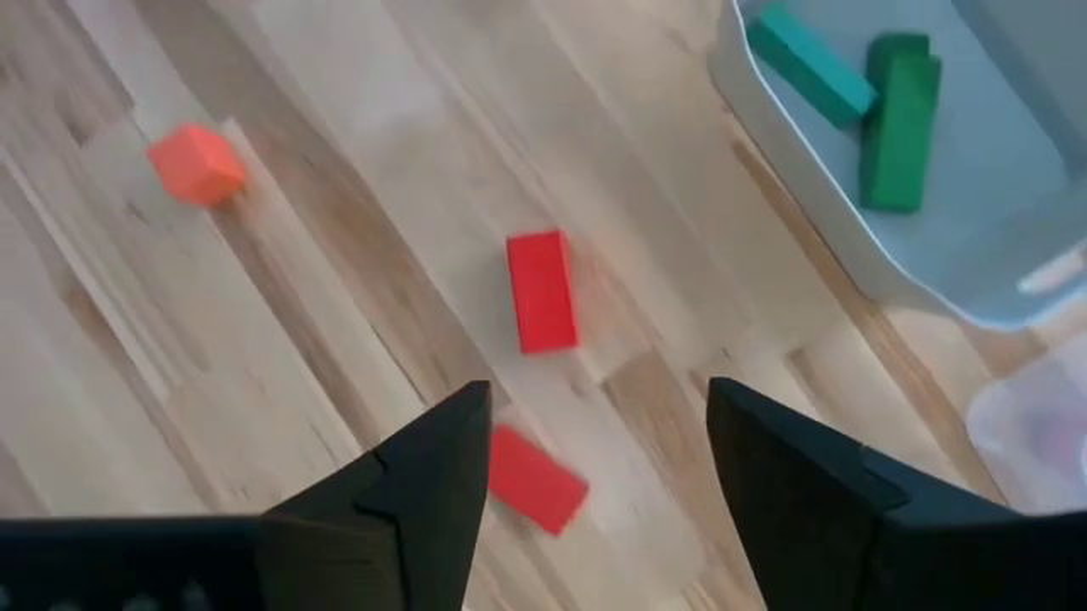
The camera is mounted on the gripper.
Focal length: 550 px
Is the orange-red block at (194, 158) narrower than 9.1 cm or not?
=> Yes
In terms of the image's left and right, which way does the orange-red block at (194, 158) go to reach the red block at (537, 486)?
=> right
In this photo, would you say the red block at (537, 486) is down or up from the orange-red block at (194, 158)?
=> down
